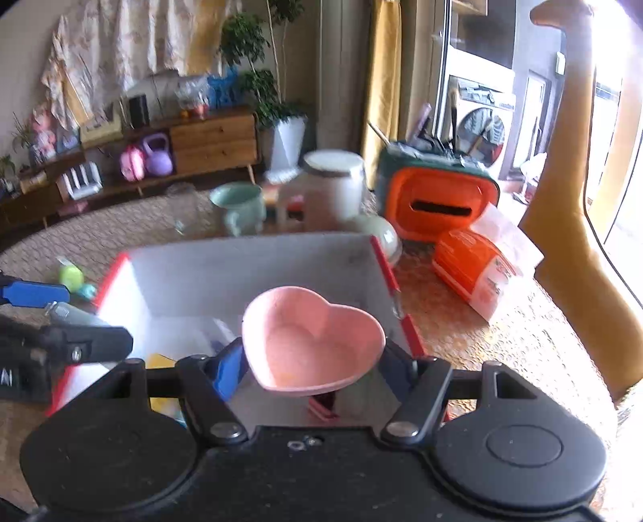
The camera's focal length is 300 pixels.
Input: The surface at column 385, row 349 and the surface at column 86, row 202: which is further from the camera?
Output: the surface at column 86, row 202
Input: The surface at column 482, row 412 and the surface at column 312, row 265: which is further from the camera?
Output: the surface at column 312, row 265
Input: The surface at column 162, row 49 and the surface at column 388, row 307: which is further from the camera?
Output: the surface at column 162, row 49
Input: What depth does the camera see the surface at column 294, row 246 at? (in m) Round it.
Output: approx. 0.30 m
